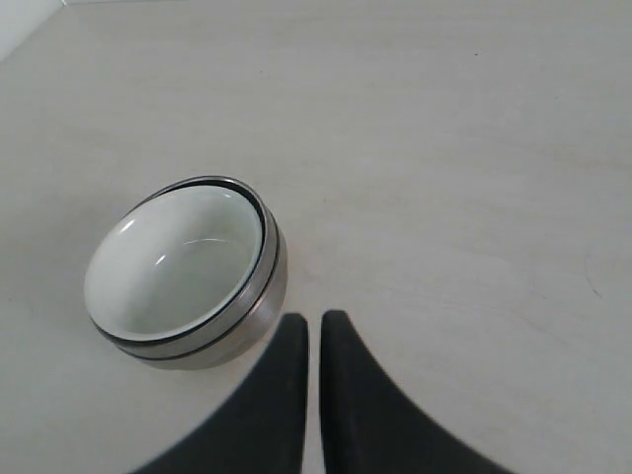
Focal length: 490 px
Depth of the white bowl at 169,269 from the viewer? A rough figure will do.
Approx. 373 mm.
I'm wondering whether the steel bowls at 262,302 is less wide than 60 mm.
No.
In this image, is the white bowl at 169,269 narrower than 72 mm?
No.
